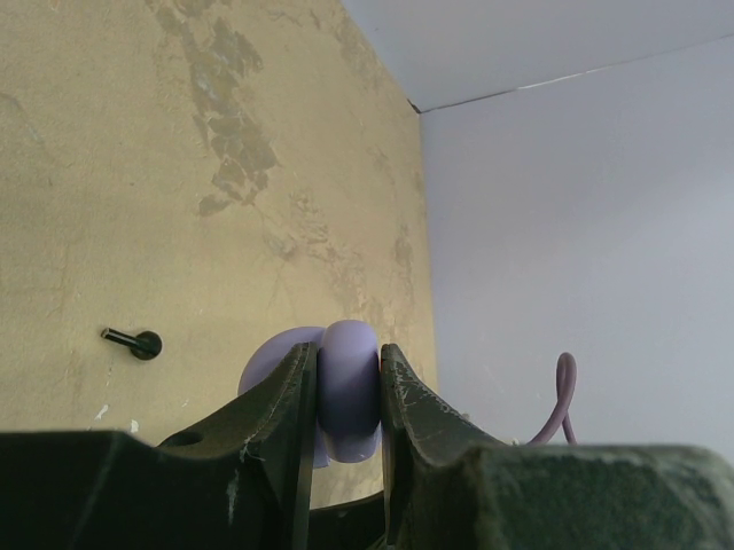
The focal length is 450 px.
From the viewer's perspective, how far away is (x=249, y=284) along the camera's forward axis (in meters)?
0.348

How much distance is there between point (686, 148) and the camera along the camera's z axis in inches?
28.63

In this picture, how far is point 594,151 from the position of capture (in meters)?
0.780

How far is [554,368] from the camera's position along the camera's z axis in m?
0.764

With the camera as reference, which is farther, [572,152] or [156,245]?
[572,152]

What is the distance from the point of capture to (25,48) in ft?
0.690

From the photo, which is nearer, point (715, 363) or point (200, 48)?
point (200, 48)

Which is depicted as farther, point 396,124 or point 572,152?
point 572,152

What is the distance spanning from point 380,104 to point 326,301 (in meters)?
0.366

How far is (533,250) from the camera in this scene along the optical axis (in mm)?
800

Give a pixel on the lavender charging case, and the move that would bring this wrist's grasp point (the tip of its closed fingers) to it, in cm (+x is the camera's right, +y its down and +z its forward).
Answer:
[350,390], offset (0.2, 0.8, -1.7)

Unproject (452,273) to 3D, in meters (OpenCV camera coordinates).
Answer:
(0.151, -0.011, 0.849)

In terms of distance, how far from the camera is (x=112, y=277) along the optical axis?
0.788ft

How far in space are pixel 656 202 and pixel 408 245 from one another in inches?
16.50

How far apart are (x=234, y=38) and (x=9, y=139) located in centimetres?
21.4

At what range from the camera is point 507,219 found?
0.823 metres

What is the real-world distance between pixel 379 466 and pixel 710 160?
703 millimetres

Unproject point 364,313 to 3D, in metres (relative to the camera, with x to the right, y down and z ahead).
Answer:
(-0.011, 0.042, 0.543)
